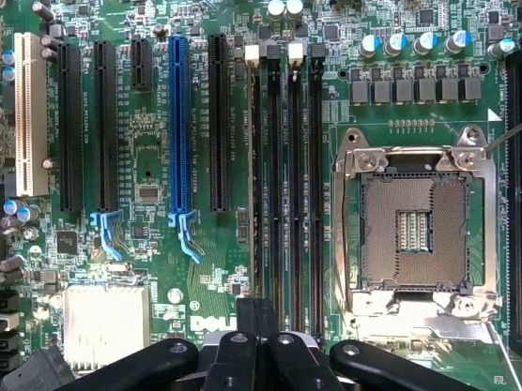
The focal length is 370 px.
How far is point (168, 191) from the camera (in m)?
0.199
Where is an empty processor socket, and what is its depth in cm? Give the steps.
Position in the image: (413, 223)
Endpoints: (415, 172), (415, 290)
Span in pixels = 290 - 172 = 118 px
True span ≈ 5.9 cm
Depth = focal length × true span / span in pixels = 370 × 5.9 / 118 = 18.5 cm
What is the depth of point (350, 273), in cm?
18.6
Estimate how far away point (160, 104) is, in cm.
20.0
